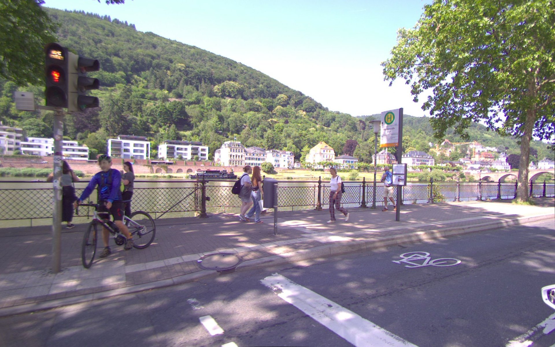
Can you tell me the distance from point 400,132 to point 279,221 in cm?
465

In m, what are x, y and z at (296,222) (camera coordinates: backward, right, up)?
(-8.27, 0.49, -1.32)

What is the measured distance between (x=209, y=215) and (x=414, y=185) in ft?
35.1

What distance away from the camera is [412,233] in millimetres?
7079

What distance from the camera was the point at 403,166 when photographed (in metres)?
8.80

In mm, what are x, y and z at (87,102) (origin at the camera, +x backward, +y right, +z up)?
(-4322, -2918, 1065)

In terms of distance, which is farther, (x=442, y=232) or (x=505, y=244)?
(x=442, y=232)

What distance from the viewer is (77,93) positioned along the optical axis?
431 centimetres

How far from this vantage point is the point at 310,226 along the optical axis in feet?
25.3

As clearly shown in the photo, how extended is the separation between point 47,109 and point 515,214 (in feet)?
44.8

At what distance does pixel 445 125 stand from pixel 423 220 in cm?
1483

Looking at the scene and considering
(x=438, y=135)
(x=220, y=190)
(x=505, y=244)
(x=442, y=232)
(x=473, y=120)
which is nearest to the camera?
(x=505, y=244)

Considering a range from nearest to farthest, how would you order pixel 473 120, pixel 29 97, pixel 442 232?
pixel 29 97 < pixel 442 232 < pixel 473 120

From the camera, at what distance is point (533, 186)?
2219 centimetres

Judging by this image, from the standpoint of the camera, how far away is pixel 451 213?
34.3 feet

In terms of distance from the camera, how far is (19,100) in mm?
3714

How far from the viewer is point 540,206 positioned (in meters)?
13.3

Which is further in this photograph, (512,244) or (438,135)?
(438,135)

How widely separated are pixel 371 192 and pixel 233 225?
7.01 m

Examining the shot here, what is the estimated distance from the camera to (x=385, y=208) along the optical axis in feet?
38.2

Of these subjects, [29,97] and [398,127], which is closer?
[29,97]

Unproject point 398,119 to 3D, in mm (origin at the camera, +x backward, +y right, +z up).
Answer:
(-8843, 3694, 1665)

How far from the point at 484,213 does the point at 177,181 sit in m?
11.1
